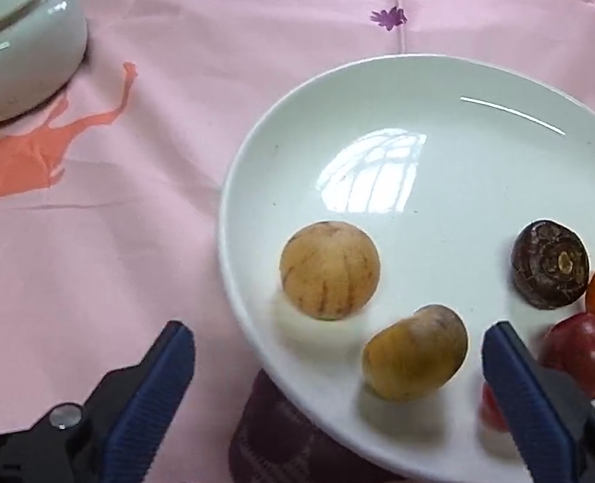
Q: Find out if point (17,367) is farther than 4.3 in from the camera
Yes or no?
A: yes
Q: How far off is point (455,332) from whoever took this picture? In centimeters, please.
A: 15.4 cm
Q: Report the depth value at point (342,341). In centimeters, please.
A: 19.2 cm
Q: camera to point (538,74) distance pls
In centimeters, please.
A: 30.1 cm
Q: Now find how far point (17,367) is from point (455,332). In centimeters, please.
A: 19.7 cm
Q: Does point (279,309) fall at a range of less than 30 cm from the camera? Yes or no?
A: yes
